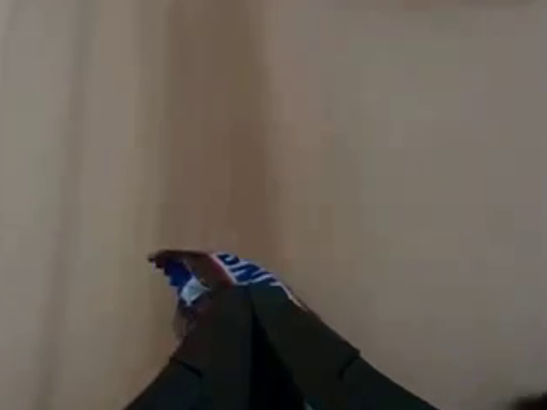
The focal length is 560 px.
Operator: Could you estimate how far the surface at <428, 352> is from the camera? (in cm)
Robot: 11 cm
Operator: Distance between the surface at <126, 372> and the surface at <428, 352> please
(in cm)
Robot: 6 cm
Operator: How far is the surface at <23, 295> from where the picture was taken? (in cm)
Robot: 11 cm
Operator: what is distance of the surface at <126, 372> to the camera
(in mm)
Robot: 109 mm
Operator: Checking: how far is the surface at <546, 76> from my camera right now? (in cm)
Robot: 13 cm
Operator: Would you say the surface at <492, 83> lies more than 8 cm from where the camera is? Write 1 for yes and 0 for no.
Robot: 1
